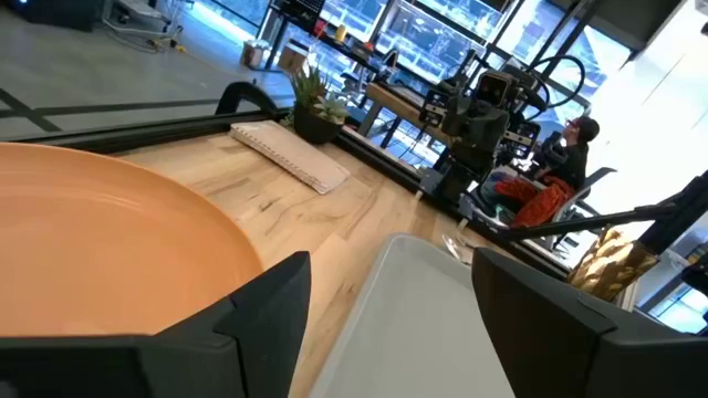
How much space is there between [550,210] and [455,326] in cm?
223.9

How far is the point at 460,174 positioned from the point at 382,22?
4051 mm

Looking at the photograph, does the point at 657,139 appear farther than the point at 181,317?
Yes

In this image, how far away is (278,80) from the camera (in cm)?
440.0

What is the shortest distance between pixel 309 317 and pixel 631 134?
4777 millimetres

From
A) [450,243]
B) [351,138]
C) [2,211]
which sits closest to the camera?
[2,211]

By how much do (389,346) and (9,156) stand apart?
33.7cm

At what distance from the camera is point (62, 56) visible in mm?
2297

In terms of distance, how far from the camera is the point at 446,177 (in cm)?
74.0

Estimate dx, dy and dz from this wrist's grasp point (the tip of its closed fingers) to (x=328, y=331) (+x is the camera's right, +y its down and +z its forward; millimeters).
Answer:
(-36, 92, 202)

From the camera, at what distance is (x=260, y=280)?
83mm

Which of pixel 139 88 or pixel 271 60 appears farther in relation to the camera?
pixel 271 60

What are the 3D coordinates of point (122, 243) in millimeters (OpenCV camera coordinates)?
(-186, 32, 281)

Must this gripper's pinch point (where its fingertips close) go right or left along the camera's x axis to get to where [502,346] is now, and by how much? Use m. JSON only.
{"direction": "right", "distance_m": 0.026}

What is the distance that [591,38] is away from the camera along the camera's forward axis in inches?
159.76

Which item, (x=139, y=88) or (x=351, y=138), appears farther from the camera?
(x=139, y=88)

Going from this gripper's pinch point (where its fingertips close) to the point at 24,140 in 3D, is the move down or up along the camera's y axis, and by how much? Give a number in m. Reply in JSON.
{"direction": "up", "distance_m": 0.071}

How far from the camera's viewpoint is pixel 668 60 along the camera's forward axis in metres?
3.728

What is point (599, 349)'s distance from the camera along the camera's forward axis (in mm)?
58

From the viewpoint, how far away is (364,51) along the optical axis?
167.18 inches

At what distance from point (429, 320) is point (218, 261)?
0.234m

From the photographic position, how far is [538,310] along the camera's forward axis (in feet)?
0.240

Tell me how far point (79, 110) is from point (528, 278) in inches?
96.88

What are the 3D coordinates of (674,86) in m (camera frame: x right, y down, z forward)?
(3.301, -1.213, 3.697)

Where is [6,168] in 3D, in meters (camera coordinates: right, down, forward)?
(-0.254, -0.025, 0.256)

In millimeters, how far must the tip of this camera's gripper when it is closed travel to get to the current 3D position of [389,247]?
354

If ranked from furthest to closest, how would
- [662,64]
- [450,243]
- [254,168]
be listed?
1. [662,64]
2. [450,243]
3. [254,168]
